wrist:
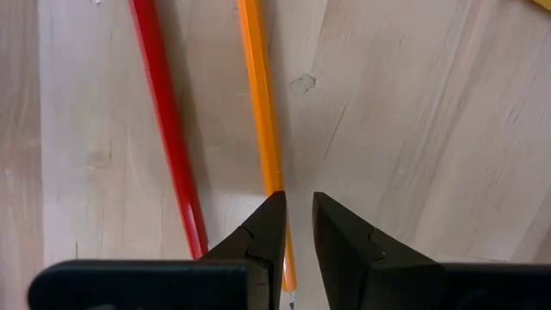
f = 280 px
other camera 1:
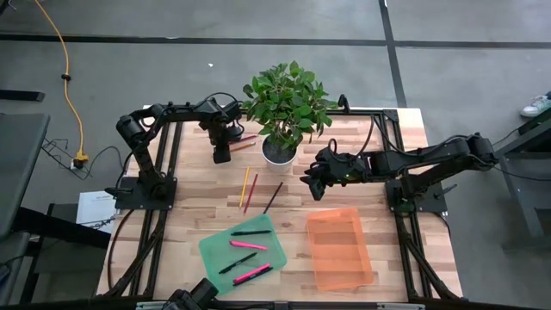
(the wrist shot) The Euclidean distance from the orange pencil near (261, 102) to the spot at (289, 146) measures 2 centimeters.
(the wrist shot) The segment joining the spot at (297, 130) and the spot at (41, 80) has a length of 9 centimeters.
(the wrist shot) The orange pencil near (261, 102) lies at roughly 10 centimeters from the camera.
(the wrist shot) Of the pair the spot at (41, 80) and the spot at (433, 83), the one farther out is the spot at (433, 83).
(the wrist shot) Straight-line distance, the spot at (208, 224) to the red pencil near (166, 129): 4 centimeters.
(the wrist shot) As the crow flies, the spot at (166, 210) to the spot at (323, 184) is 6 centimeters.
